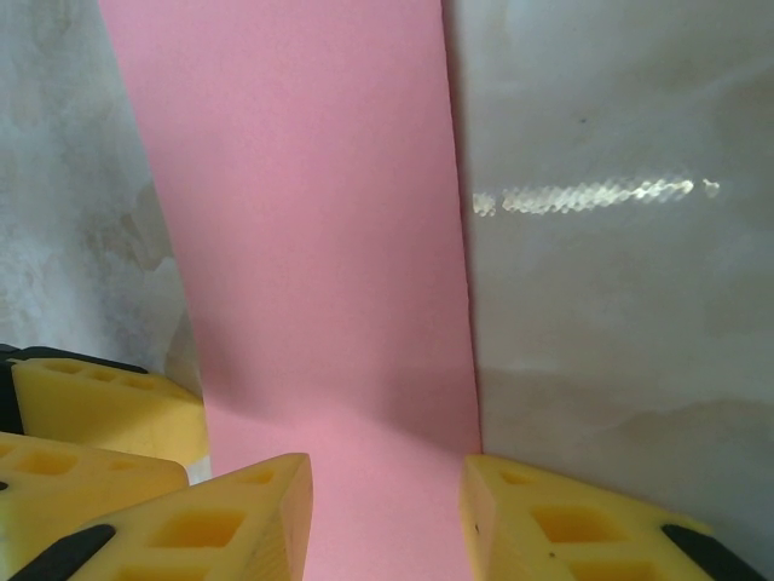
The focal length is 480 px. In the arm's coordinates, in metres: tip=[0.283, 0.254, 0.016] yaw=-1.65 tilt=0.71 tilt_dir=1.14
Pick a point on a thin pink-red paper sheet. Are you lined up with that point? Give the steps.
Thin pink-red paper sheet: at (294, 118)
Spot straight below the gripper: (418, 454)
Error right in the picture ≈ -0.031 m
Error up in the picture ≈ 0.070 m
Picture right, in the arm's axes = (cos(yaw), sin(yaw)) = (cos(-1.65), sin(-1.65)) = (-0.079, -0.997)
Picture up, in the arm's axes = (-sin(yaw), cos(yaw)) = (0.997, -0.079)
Move = error right × picture right + error up × picture up = -0.031 × (-0.079, -0.997) + 0.070 × (0.997, -0.079) = (0.072, 0.025) m
Target = tip + move = (0.283, 0.254) + (0.072, 0.025) = (0.355, 0.279) m
Length of the move = √(0.072² + 0.025²) = 0.076 m
Lined up (within 0.02 m)? 0.076 ≥ 0.02, so no
